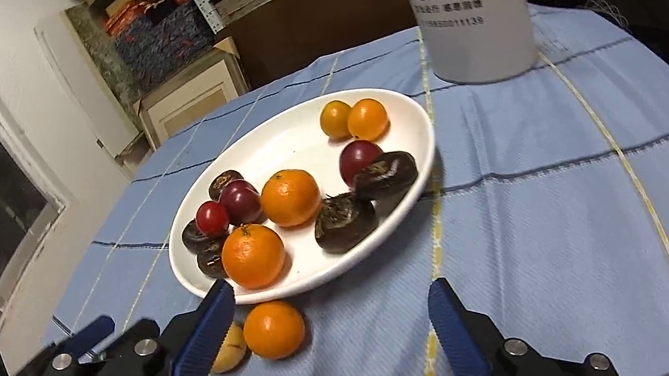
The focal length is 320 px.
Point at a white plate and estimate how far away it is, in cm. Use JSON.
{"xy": [279, 148], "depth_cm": 36.5}
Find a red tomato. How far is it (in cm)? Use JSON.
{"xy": [212, 218], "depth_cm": 24.5}
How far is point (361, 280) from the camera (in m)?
0.204
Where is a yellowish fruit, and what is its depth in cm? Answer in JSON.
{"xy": [230, 354], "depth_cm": 18.2}
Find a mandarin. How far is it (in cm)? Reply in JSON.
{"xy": [274, 329], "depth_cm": 17.0}
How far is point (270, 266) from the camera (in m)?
0.208
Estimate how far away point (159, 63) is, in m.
1.294
